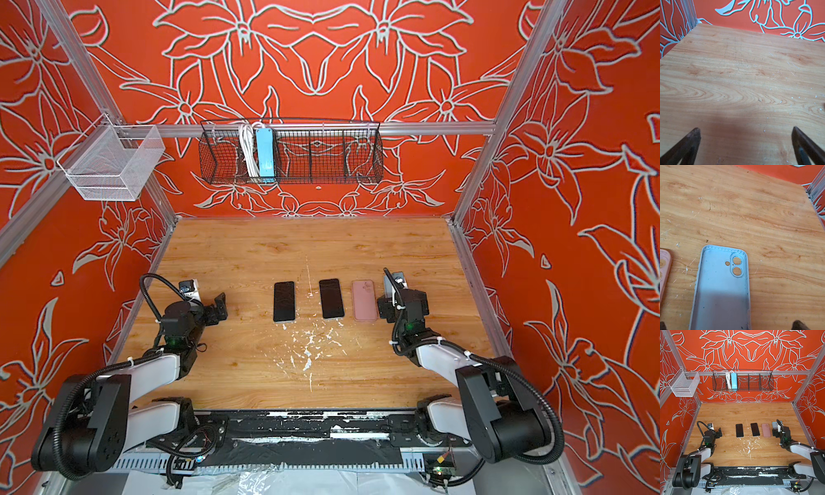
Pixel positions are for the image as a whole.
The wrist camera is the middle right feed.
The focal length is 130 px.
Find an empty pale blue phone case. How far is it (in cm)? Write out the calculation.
Pixel: (722, 293)
Edge pixels: (692, 308), (750, 308)
Apparent span = 750 - 692 = 58 px
Physical span ≈ 7.5 cm
Depth = focal length · physical span / apparent span = 130 · 7.5 / 58 = 16.8 cm
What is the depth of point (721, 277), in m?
0.19
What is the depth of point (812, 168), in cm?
41.8
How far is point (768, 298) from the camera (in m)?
0.20
